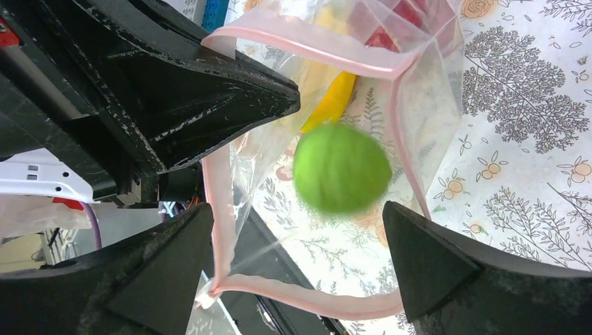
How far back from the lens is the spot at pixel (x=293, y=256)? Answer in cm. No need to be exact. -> 39 cm, roughly.
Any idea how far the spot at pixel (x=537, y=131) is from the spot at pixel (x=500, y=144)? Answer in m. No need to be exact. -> Roughly 0.03 m.
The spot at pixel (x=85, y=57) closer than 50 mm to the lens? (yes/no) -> No
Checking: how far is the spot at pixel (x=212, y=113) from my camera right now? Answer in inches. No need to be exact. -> 6 in, roughly.
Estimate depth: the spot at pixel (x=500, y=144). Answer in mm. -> I'd say 277 mm.
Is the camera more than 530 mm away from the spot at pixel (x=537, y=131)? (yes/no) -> No
